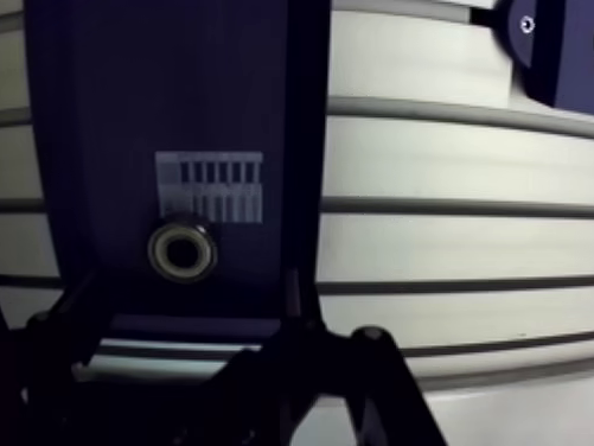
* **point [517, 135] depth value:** 216mm
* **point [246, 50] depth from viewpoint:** 186mm
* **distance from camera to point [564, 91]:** 181mm
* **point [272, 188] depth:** 214mm
